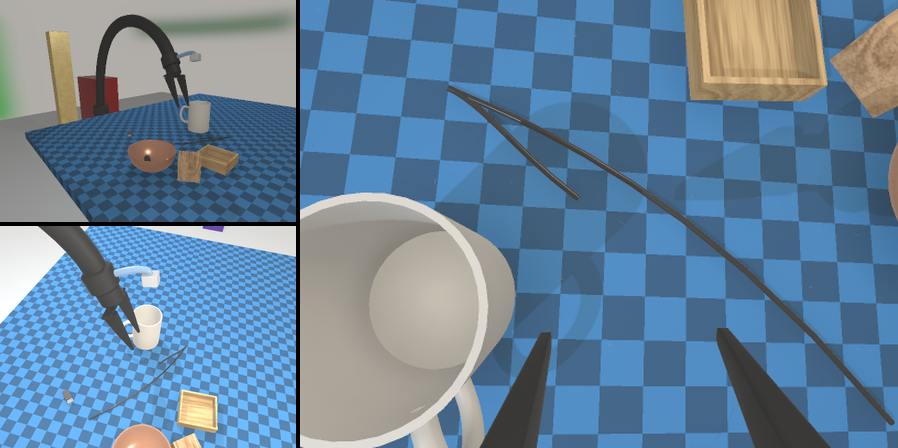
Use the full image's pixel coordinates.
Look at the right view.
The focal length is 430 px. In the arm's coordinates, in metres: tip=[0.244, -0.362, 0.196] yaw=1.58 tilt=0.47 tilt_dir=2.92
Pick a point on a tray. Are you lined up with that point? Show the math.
Tray: at (752, 28)
Where the gripper would land: (600, 310)
Error right in the picture ≈ 0.112 m
Error up in the picture ≈ 0.192 m
Picture right, in the arm's axes = (cos(yaw), sin(yaw)) = (cos(1.58), sin(1.58)) = (-0.009, 1.000)
Picture up, in the arm's axes = (-sin(yaw), cos(yaw)) = (-1.000, -0.009)
Move = error right * picture right + error up * picture up = 0.112 * (-0.009, 1.000) + 0.192 * (-1.000, -0.009) = (-0.193, 0.110) m
New position = tip + move = (0.244, -0.362) + (-0.193, 0.110) = (0.051, -0.252) m
Length of the move = sqrt((-0.193)^2 + 0.110^2) = 0.222 m
Lined up (within 0.02 m)? 0.222 >= 0.02, so no
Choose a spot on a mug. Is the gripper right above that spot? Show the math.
Mug: at (376, 324)
Where the gripper would land: (600, 310)
Error right in the picture ≈ -0.127 m
Error up in the picture ≈ -0.003 m
Picture right, in the arm's axes = (cos(yaw), sin(yaw)) = (cos(1.58), sin(1.58)) = (-0.009, 1.000)
Picture up, in the arm's axes = (-sin(yaw), cos(yaw)) = (-1.000, -0.009)
Move = error right * picture right + error up * picture up = -0.127 * (-0.009, 1.000) + (-0.003) * (-1.000, -0.009) = (0.004, -0.127) m
New position = tip + move = (0.244, -0.362) + (0.004, -0.127) = (0.248, -0.489) m
Length of the move = sqrt(0.004^2 + (-0.127)^2) = 0.127 m
Lined up (within 0.02 m)? 0.127 >= 0.02, so no
